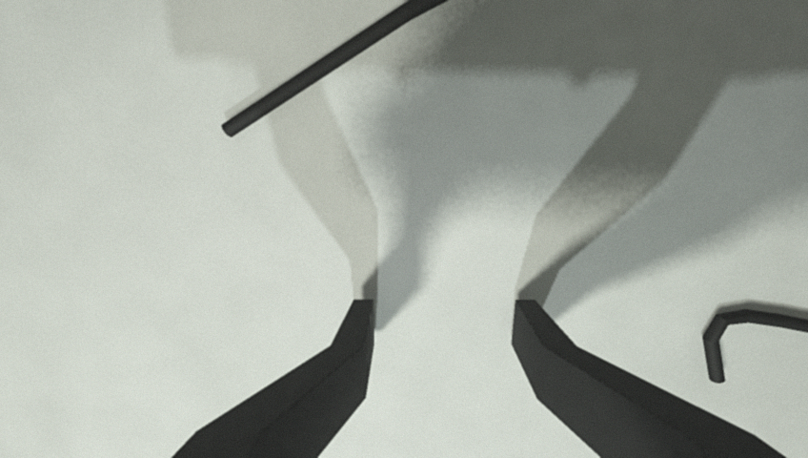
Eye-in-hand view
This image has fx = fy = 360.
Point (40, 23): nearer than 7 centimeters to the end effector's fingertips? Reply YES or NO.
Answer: NO.
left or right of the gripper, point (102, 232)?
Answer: left
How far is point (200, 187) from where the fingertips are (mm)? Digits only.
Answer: 77
